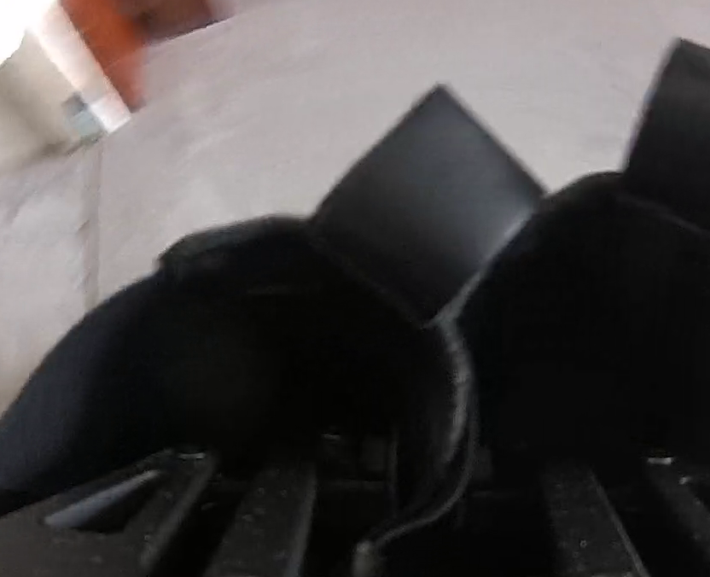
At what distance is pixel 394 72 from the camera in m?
0.295

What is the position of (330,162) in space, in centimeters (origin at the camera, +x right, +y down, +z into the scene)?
(-1.1, -5.5, 27.9)

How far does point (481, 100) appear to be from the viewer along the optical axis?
0.921ft

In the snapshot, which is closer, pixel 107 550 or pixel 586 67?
pixel 107 550

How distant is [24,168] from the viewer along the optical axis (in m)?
0.310

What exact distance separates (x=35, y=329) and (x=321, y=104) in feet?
0.561

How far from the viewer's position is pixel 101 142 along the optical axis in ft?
1.007

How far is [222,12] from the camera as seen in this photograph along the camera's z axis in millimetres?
330

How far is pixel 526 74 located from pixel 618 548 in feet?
0.857

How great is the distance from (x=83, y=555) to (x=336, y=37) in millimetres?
293

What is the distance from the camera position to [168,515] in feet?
0.242

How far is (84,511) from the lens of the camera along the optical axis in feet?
0.244

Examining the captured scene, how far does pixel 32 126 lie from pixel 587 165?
10.47 inches

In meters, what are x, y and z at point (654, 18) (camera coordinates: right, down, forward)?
(0.155, -0.144, 0.289)

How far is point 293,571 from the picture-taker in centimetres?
6.3

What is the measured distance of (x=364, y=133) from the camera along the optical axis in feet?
0.927

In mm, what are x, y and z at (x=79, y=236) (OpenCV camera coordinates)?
(-133, -23, 286)

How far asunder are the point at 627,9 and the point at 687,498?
0.986ft

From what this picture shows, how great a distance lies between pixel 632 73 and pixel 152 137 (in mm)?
239
